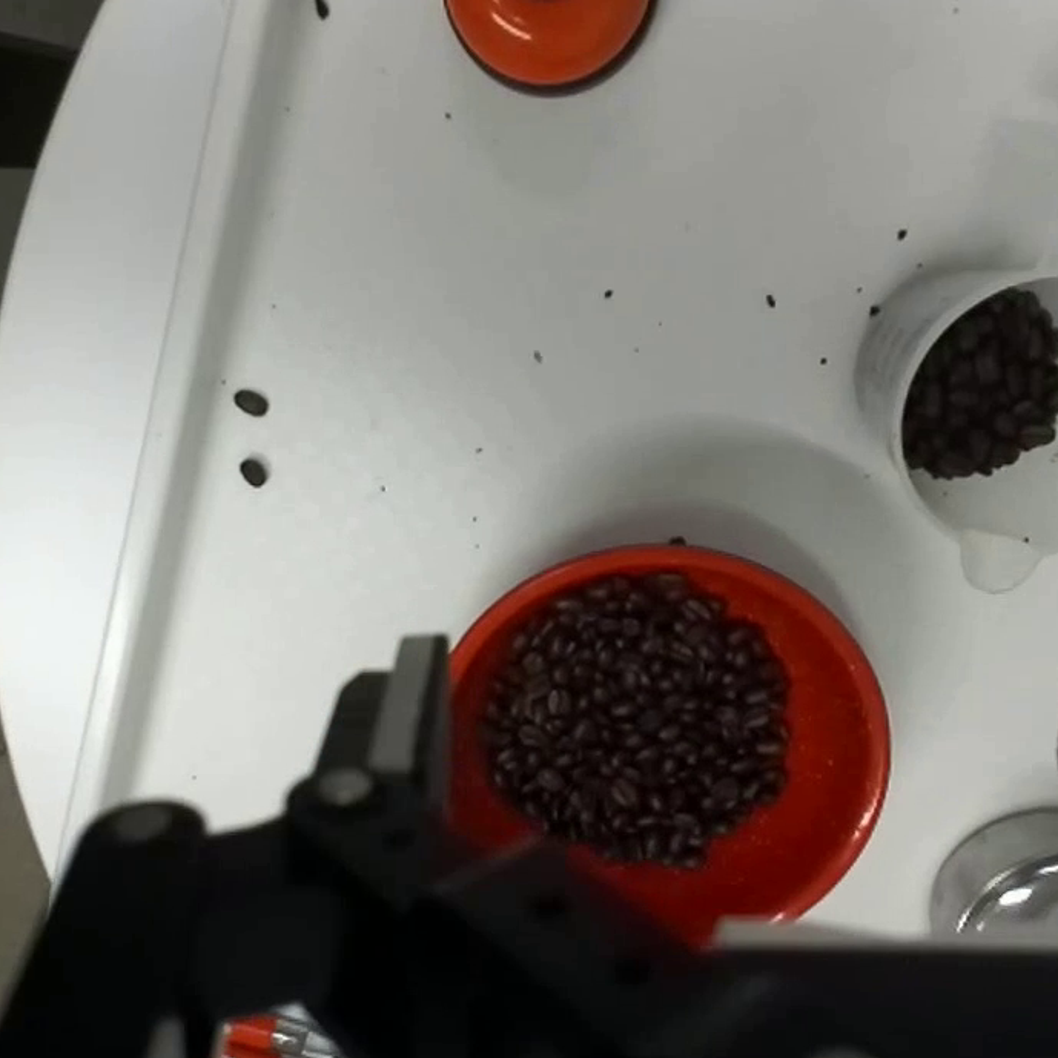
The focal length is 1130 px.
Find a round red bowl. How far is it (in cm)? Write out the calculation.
Location: (840, 736)
Edge pixels: (464, 638), (876, 820)
Apparent size = √((876 - 464)² + (820 - 638)²) = 450 px
Real size ≈ 16.5 cm
Depth = focal length · real size / apparent size = 1130 · 16.5 / 450 = 41.4 cm
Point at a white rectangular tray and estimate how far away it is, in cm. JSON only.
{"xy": [418, 277], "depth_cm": 40.1}
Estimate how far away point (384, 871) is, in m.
0.10
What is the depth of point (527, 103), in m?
0.38
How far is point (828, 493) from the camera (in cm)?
42.2
